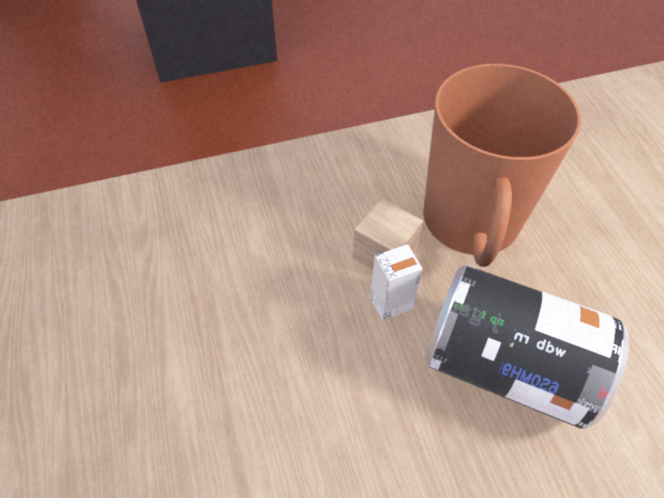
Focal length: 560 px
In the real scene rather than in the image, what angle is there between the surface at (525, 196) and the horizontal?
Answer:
86 deg
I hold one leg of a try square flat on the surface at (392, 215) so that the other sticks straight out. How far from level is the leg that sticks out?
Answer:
90 deg
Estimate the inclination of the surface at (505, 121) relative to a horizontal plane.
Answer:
86 deg
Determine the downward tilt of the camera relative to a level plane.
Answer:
54 deg
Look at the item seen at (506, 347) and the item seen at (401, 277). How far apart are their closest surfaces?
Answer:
2.2 cm
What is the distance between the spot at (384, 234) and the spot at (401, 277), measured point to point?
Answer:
5.3 cm
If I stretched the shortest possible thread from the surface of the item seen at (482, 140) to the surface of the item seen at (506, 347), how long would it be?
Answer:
0.9 cm
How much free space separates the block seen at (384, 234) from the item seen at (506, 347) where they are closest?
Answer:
4.4 cm
